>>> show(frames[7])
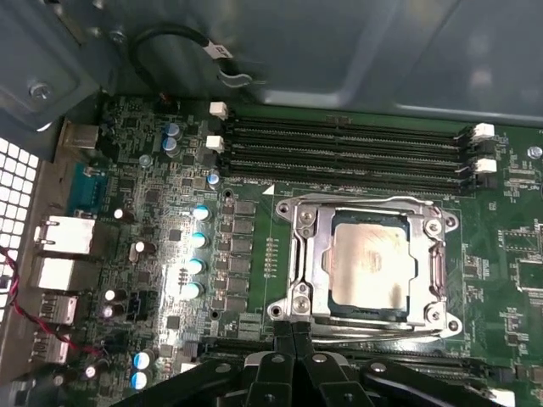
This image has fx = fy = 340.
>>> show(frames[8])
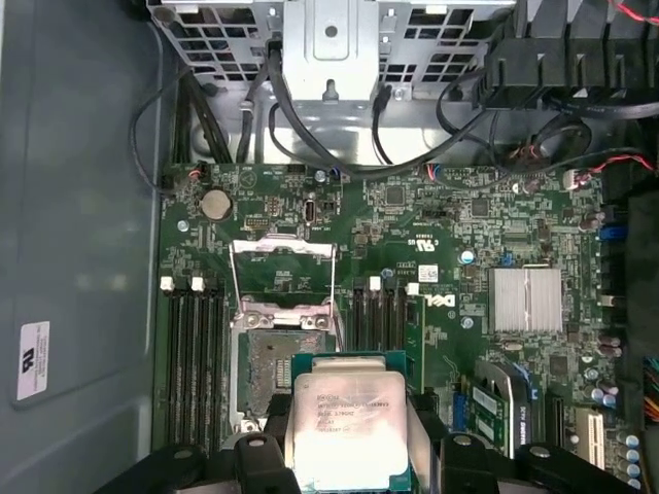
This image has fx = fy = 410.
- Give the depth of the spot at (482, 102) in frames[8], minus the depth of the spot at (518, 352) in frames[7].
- 6cm.
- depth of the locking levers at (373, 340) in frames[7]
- Approximately 17cm.
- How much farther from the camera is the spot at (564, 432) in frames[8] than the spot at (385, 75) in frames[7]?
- 9cm.
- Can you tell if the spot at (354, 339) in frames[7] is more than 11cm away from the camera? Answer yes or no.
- Yes.
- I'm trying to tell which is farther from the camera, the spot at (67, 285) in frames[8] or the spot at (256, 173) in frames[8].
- The spot at (256, 173) in frames[8].
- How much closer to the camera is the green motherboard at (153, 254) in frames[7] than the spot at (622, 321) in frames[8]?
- 8cm.
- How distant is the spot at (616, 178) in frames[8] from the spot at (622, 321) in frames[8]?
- Approximately 9cm.
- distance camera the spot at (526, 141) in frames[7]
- Approximately 20cm.
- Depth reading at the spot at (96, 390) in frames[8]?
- Approximately 21cm.
